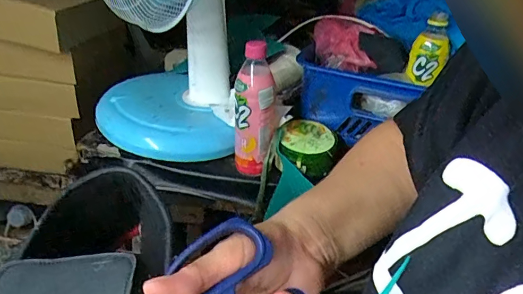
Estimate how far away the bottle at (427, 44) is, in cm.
66.6
